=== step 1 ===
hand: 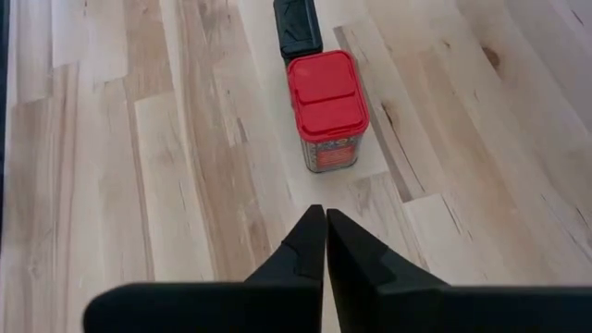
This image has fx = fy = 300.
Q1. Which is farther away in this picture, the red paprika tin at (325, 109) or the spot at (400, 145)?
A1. the spot at (400, 145)

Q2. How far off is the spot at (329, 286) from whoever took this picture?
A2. 24.3 centimetres

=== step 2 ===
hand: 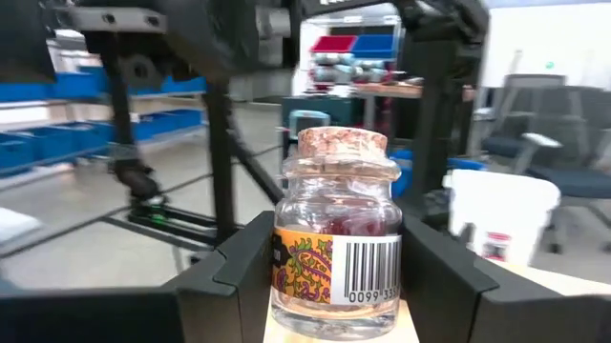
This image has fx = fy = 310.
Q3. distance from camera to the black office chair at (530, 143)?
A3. 204.0 centimetres

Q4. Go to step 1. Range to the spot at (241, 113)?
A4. 29.6 centimetres

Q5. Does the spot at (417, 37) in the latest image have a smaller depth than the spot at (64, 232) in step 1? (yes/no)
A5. no

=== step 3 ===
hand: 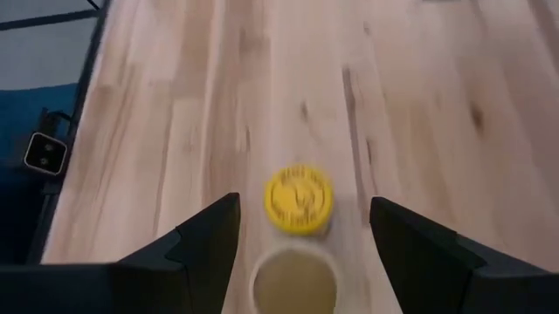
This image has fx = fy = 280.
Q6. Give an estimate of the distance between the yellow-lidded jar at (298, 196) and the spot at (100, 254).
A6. 26.4 centimetres

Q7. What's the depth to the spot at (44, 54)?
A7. 160.2 centimetres

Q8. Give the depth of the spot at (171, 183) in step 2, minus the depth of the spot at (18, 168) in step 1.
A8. 281.1 centimetres

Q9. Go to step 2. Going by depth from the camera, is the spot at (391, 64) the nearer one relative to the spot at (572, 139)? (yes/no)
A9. no

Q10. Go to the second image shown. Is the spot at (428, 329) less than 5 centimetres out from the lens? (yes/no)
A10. no

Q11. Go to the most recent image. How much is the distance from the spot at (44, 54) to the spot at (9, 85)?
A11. 25.0 centimetres

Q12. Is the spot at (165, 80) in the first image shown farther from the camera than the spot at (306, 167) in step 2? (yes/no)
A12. yes

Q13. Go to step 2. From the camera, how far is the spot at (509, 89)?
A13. 299.1 centimetres

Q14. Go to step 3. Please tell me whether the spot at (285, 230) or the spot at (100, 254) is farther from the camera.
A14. the spot at (100, 254)

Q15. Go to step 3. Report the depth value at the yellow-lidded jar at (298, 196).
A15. 19.1 centimetres

